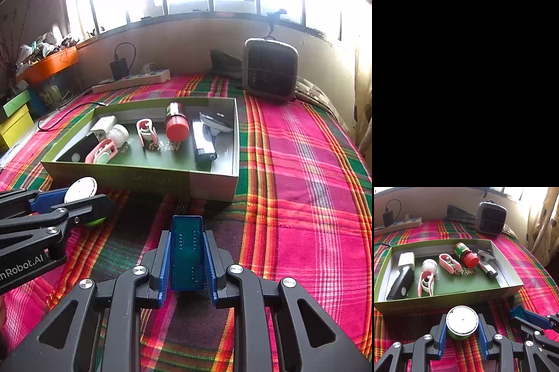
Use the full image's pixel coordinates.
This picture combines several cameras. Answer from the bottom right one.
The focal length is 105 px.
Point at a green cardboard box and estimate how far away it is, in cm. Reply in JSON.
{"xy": [434, 302], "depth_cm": 13.1}
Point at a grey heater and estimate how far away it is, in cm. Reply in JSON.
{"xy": [490, 219], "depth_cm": 30.6}
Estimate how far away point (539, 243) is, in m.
0.398
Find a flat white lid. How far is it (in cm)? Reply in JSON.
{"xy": [462, 321], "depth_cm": 10.2}
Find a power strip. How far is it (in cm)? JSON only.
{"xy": [396, 226], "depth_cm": 30.7}
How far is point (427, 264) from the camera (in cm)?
16.7
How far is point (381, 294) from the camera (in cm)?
13.1
